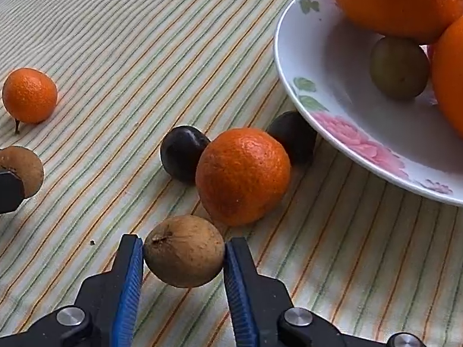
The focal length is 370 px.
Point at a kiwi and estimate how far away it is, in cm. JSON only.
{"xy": [183, 250], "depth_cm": 10.9}
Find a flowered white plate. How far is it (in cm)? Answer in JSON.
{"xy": [405, 142], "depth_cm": 14.4}
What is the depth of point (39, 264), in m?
0.158
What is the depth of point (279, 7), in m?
0.240
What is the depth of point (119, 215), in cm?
16.7
